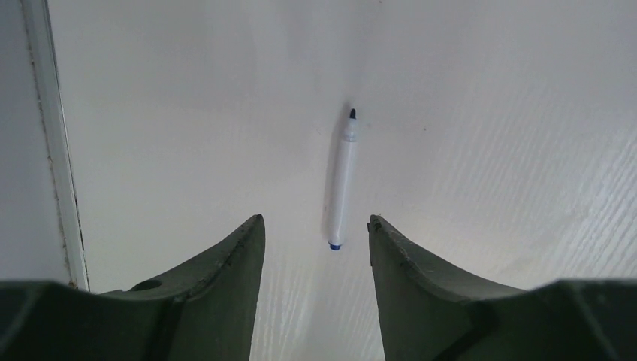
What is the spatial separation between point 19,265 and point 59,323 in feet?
1.059

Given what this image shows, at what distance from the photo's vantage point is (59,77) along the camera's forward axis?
0.654 feet

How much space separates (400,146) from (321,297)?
122mm

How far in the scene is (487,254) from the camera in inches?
7.71

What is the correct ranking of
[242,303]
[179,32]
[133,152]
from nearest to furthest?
1. [242,303]
2. [179,32]
3. [133,152]

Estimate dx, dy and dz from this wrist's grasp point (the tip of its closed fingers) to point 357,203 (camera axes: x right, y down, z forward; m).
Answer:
(0.024, -0.004, 0.048)

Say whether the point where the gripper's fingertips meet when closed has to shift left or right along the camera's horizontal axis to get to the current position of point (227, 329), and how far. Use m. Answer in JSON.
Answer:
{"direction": "left", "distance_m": 0.023}

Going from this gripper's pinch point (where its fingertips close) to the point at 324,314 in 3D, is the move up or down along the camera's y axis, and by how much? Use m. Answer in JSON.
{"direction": "down", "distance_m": 0.080}

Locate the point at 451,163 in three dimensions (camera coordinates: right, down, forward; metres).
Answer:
(0.073, -0.010, 0.179)

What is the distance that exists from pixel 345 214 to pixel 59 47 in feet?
0.657

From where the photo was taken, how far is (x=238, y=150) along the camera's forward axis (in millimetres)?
197

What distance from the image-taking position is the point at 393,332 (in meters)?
0.097

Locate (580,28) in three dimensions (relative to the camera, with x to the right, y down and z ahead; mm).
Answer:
(119, -70, 146)

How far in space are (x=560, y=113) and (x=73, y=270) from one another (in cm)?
35.6

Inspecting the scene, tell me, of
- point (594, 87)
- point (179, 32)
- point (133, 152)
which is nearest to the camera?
point (594, 87)

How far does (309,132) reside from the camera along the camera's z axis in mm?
186

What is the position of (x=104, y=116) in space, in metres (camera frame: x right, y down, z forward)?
(-0.138, -0.042, 0.204)

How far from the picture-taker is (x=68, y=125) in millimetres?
211

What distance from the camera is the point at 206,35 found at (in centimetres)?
17.5

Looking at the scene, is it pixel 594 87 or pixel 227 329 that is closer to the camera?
pixel 227 329

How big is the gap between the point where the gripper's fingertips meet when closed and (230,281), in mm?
65

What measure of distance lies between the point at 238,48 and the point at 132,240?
6.45 inches

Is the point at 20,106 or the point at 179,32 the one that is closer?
the point at 179,32

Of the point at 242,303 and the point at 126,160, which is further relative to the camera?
the point at 126,160

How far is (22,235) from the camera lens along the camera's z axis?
0.255 metres

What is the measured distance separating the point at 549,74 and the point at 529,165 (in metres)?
0.047

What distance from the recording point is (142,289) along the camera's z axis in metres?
0.067
